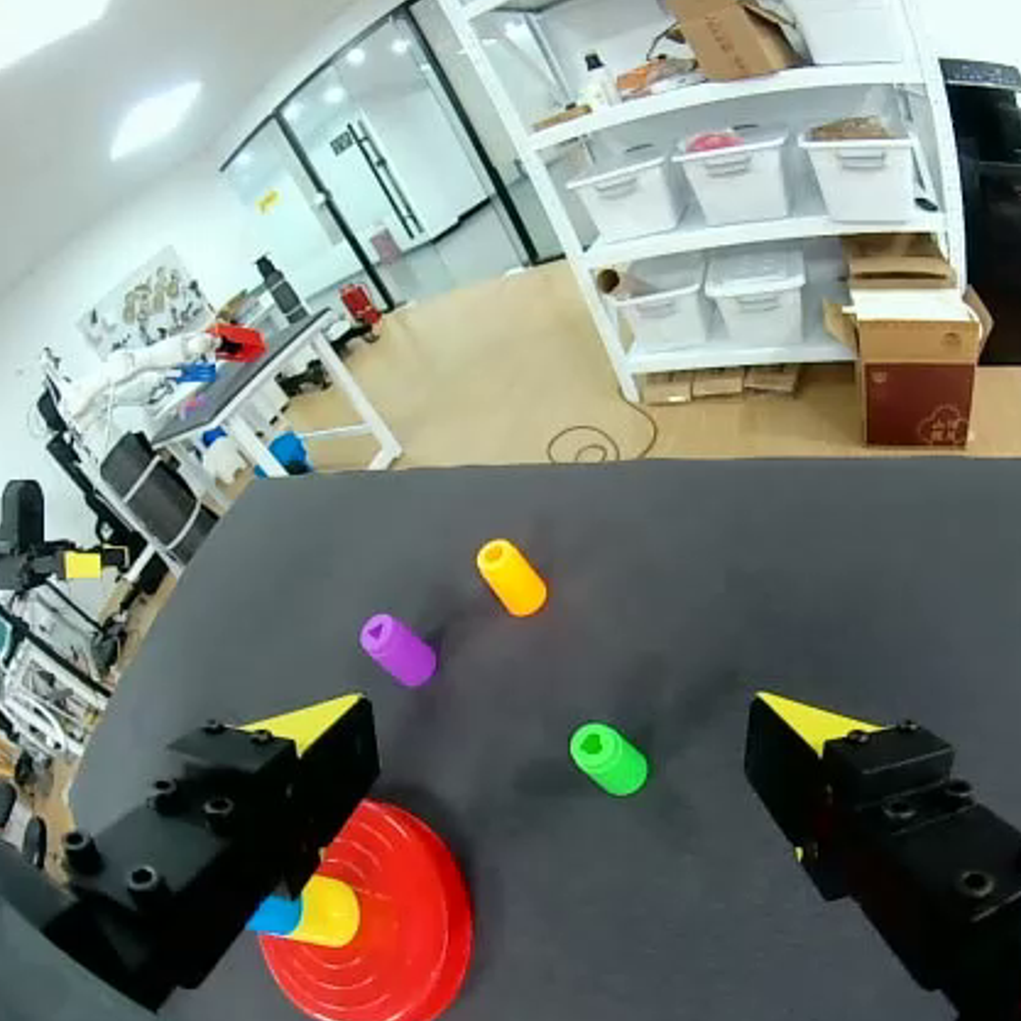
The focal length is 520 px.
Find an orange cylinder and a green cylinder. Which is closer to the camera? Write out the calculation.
Orange cylinder: pixel (512, 576), depth ≈ 35.7 cm
Green cylinder: pixel (598, 747), depth ≈ 24.6 cm
Depths: 24.6 < 35.7
Closer to the camera: green cylinder
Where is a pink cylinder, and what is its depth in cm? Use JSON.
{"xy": [407, 659], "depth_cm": 35.3}
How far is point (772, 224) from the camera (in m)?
1.17
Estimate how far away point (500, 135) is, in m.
2.86
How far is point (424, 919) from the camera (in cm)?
21.8
